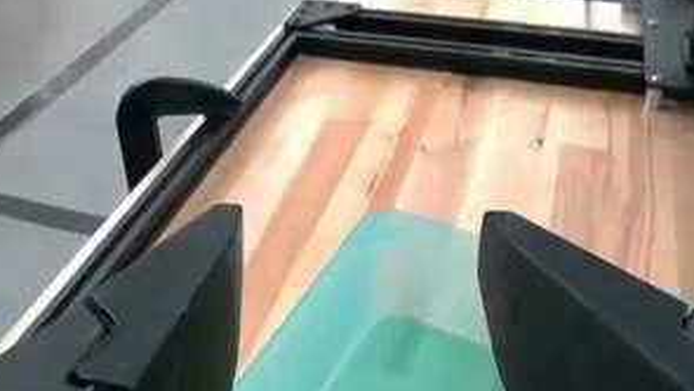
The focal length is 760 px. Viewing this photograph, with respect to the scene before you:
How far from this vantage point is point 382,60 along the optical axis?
2.323ft

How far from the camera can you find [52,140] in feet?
7.21

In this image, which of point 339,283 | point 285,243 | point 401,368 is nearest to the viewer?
point 401,368

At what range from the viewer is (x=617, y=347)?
75 mm

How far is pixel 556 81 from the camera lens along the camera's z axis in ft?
2.18

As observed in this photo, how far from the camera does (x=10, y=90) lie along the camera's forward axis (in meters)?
2.44

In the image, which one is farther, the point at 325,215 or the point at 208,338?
the point at 325,215

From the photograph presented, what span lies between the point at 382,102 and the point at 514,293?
561 millimetres

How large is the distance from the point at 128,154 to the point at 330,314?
25.4cm

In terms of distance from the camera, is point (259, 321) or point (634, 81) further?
point (634, 81)

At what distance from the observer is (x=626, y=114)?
618 mm

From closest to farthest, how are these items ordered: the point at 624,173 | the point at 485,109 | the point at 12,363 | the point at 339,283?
the point at 12,363
the point at 339,283
the point at 624,173
the point at 485,109

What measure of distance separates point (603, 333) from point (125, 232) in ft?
1.50

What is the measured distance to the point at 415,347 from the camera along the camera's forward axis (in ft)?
1.42

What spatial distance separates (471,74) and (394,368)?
339 millimetres

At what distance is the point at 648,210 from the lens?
523mm

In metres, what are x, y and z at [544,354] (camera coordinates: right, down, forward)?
(0.022, 0.018, 0.090)

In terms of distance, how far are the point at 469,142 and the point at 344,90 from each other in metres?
0.13

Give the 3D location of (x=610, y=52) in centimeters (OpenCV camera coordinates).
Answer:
(23.6, -12.9, 68.8)

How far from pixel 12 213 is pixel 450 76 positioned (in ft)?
5.15

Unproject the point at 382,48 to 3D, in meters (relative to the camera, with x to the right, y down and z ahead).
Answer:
(0.032, -0.138, 0.705)

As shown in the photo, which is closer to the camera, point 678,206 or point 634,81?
point 678,206

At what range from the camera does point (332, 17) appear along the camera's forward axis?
0.76m
